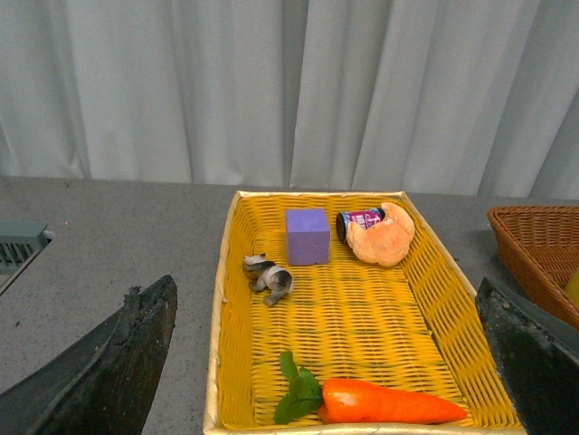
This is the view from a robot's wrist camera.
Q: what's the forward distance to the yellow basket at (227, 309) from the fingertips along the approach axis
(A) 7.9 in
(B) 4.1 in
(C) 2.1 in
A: A
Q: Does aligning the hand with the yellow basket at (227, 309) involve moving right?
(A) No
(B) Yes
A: A
